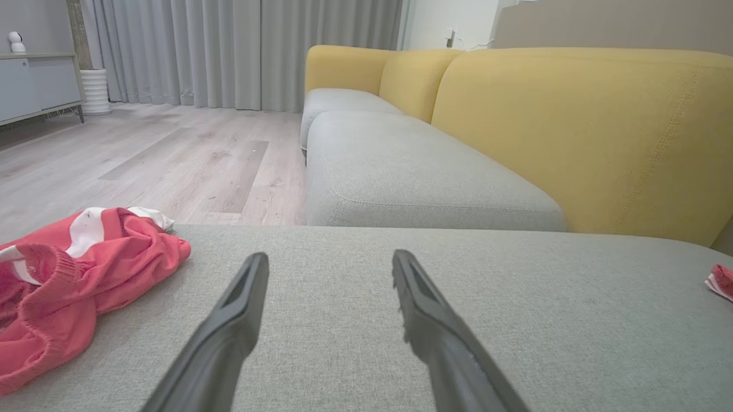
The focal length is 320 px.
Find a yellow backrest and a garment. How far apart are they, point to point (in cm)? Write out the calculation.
Yellow backrest: at (615, 123), depth ≈ 64.4 cm
Garment: at (70, 272), depth ≈ 22.3 cm
Difference across the image ≈ 82.5 cm
Depth difference = 64.4 - 22.3 = 42.1 cm
Total distance = √(difference across the image² + depth difference²) = √(82.5² + 42.1²) = 92.6 cm
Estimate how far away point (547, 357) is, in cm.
25.4
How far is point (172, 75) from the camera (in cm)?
333.2
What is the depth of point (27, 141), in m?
1.93
